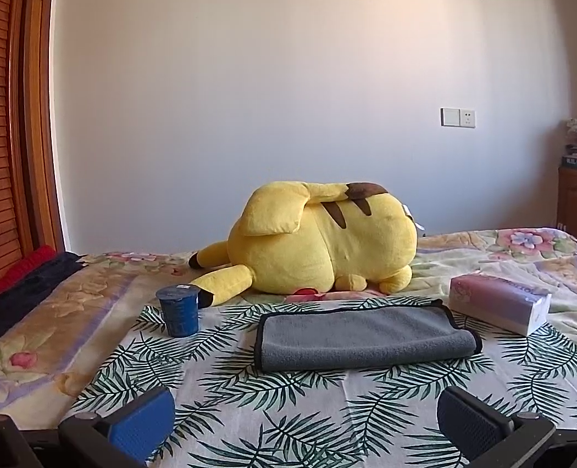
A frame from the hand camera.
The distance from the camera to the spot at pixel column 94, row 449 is 3 inches.
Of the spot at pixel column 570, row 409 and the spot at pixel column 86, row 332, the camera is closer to the spot at pixel column 570, row 409.
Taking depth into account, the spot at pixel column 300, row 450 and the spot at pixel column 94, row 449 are 12 inches apart.
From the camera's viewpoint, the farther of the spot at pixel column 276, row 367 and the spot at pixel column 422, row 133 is the spot at pixel column 422, row 133.
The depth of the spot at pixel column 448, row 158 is 70 inches.
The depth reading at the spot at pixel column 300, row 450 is 13 inches.
